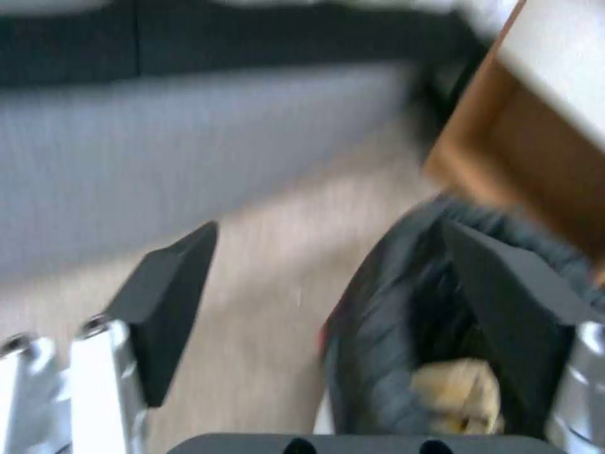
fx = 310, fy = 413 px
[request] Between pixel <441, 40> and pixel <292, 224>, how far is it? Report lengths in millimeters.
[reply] It's about 467 millimetres.
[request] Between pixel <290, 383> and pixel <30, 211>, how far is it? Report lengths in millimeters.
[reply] It's about 369 millimetres.
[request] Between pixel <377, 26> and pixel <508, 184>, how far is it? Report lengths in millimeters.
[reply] It's about 523 millimetres.
